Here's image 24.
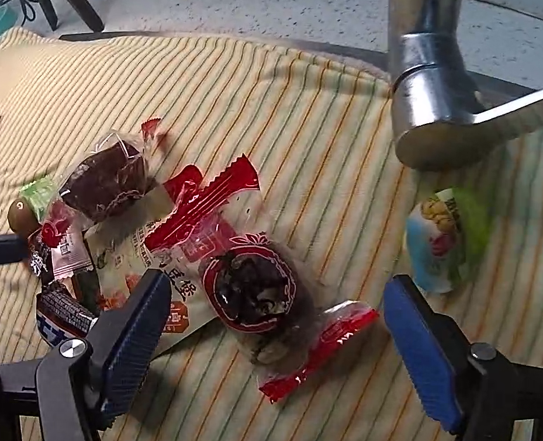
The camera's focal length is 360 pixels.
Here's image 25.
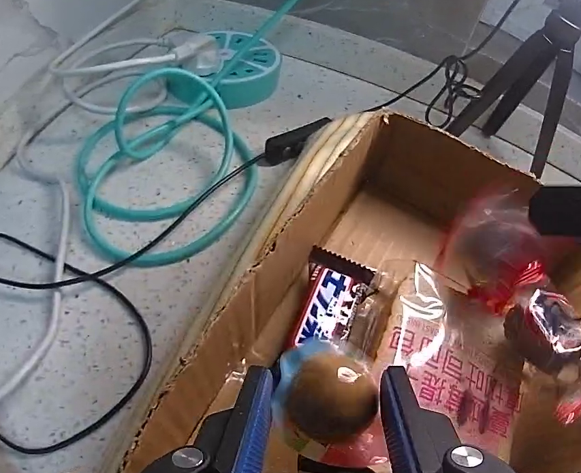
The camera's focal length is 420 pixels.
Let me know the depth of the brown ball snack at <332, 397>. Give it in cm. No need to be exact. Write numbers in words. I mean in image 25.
Eleven centimetres
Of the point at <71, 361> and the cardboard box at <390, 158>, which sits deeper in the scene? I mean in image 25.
The cardboard box at <390, 158>
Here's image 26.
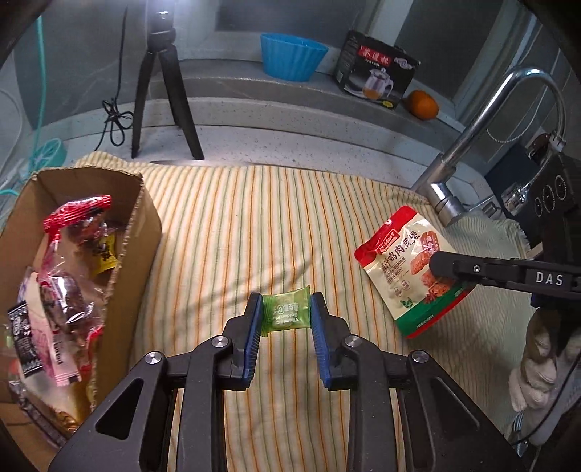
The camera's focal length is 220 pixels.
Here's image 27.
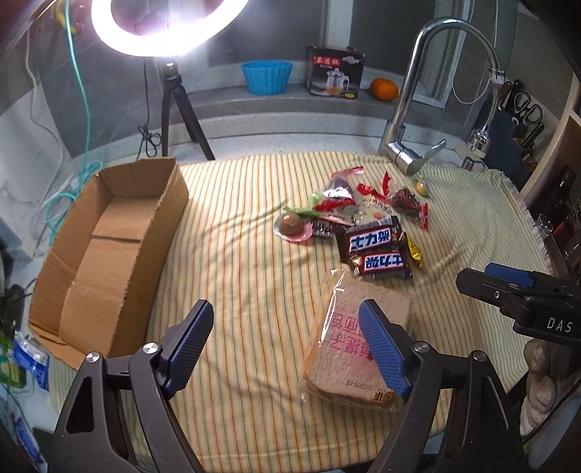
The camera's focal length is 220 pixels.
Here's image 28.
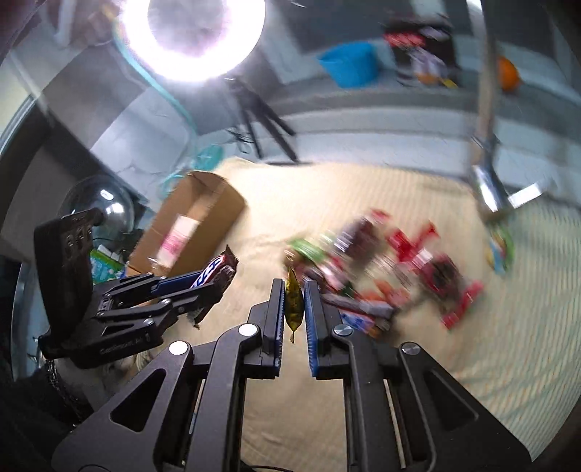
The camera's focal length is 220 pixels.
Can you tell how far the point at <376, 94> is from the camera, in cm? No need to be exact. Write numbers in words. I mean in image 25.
Forty-three centimetres
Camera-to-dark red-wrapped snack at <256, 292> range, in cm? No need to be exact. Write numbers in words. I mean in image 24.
Thirteen centimetres
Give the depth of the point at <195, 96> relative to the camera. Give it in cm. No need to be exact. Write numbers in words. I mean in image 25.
Thirty-six centimetres
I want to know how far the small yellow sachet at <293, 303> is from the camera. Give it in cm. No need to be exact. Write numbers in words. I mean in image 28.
Twelve centimetres
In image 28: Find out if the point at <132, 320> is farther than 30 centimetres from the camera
No
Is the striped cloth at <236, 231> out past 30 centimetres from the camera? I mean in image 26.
No
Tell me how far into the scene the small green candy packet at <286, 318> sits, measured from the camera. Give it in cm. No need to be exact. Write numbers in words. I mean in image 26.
Twelve centimetres
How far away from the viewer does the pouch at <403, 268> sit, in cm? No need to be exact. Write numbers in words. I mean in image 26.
Sixteen centimetres
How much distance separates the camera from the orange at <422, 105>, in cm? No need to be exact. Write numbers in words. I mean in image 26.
Thirty-two centimetres
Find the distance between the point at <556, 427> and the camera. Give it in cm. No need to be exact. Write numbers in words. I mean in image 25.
Sixteen centimetres
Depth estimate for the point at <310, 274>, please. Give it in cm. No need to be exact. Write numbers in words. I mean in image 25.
Twenty-three centimetres
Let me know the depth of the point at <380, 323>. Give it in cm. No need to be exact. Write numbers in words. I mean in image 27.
Nine centimetres
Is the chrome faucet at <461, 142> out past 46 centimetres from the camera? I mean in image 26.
No
